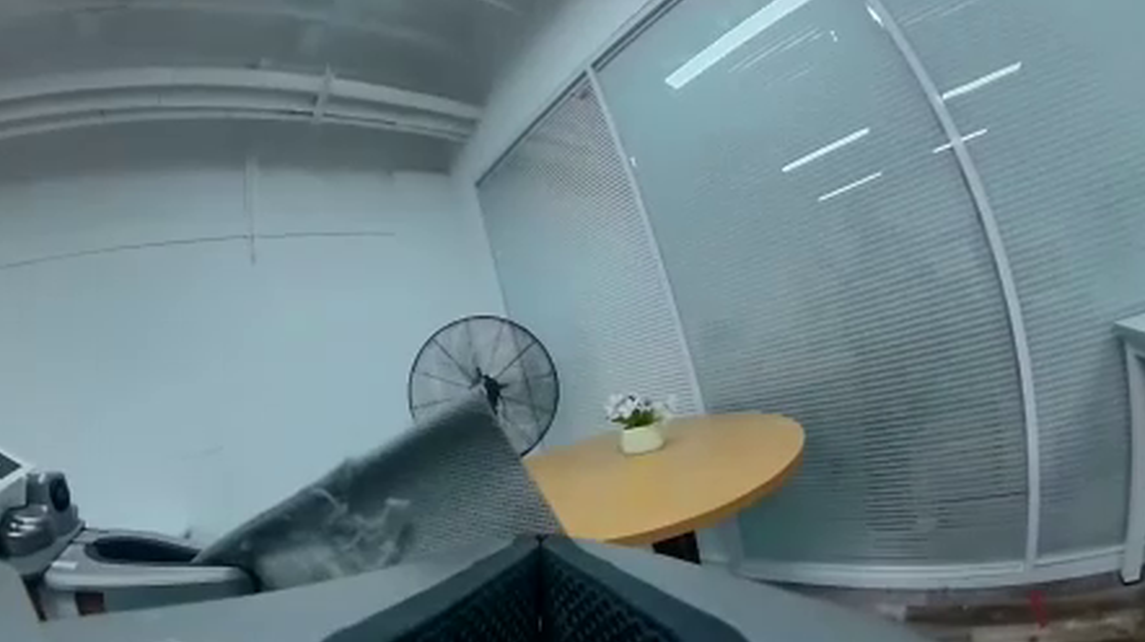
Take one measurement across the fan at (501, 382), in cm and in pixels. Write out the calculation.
True size ≈ 77.9 cm
Edges: (417, 353), (559, 403)
Apparent size = sqrt((559 - 417)^2 + (403 - 353)^2) = 151 px
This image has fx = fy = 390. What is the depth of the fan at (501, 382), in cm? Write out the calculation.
Distance from the camera = focal length * true size / apparent size = 390 * 77.9 / 151 = 201.2 cm
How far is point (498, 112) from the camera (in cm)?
217.4
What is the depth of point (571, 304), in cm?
196.5
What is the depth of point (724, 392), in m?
1.405
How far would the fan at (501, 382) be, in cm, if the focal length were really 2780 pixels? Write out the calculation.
Distance from the camera = focal length * true size / apparent size = 2780 * 77.9 / 151 = 1434.2 cm
